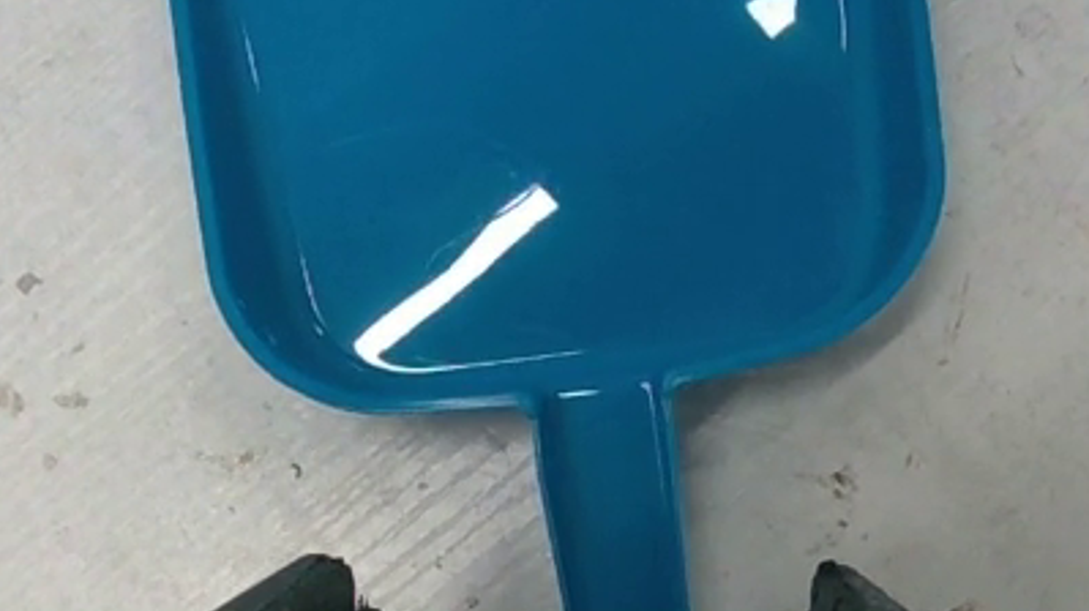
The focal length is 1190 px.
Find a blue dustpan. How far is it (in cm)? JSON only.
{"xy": [555, 23], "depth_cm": 20.5}
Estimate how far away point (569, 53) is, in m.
0.20
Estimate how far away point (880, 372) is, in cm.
20.0
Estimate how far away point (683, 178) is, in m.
0.20
